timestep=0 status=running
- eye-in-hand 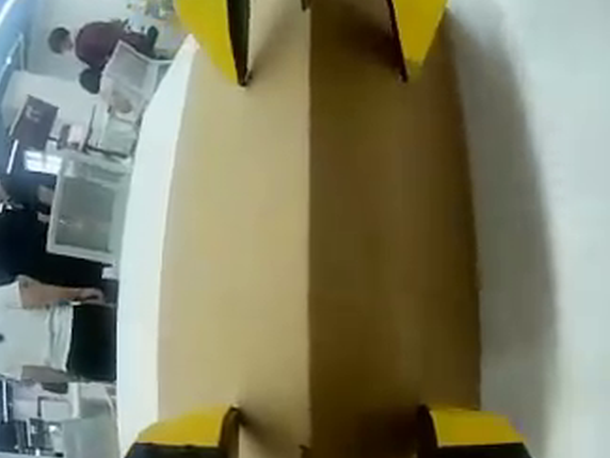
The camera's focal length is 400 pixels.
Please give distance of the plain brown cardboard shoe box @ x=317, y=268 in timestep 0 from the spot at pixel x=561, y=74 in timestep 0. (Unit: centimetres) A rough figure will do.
13 cm
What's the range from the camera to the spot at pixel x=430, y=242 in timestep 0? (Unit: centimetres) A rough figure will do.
13 cm
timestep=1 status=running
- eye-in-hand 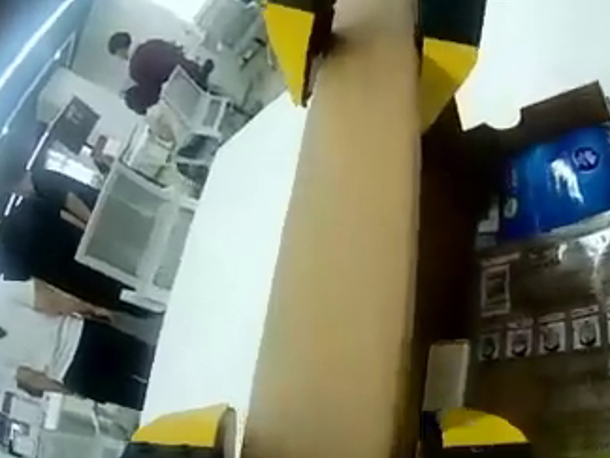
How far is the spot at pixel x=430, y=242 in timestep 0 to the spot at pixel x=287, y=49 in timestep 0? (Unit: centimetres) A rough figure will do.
8 cm
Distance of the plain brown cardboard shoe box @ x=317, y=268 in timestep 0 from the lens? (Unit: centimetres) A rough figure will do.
10 cm
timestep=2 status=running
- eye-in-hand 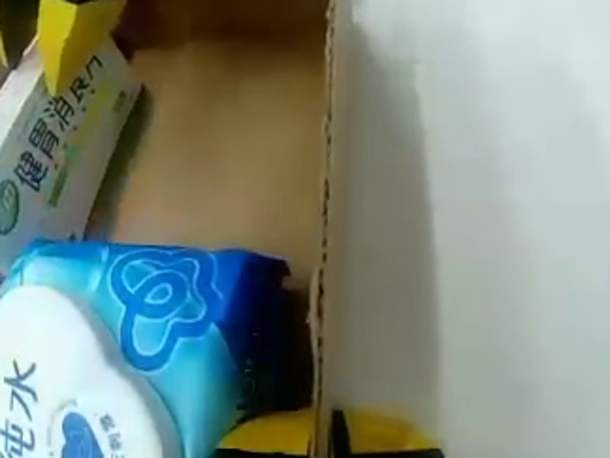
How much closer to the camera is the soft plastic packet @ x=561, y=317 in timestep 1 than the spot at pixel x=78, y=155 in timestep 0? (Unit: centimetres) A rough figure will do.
137 cm
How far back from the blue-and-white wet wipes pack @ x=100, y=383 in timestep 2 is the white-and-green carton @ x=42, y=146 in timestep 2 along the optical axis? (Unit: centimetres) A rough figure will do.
5 cm
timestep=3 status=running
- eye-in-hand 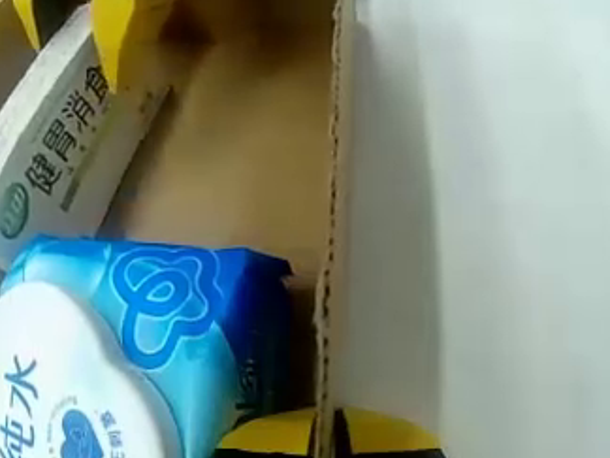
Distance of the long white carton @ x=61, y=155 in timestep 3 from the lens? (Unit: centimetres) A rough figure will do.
13 cm
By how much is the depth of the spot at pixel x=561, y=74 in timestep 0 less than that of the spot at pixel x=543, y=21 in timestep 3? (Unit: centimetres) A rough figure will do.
5 cm
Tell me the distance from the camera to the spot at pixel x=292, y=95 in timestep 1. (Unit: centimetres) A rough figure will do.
16 cm
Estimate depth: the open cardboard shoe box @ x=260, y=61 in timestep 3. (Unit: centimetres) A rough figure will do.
19 cm
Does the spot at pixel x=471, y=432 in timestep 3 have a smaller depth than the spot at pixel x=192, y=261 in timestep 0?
yes
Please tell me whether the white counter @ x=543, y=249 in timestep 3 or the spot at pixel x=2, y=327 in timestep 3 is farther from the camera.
the white counter @ x=543, y=249 in timestep 3
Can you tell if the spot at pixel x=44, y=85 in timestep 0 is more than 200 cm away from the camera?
yes
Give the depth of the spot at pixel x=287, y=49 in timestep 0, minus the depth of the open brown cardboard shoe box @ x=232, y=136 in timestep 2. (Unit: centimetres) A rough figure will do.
-5 cm
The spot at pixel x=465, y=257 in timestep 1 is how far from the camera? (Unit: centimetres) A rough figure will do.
26 cm
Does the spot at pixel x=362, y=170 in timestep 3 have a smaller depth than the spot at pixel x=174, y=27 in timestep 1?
yes
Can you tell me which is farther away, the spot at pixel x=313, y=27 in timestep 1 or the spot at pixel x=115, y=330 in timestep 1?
the spot at pixel x=115, y=330 in timestep 1
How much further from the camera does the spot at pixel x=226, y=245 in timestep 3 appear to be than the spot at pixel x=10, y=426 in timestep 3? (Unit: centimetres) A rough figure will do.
7 cm
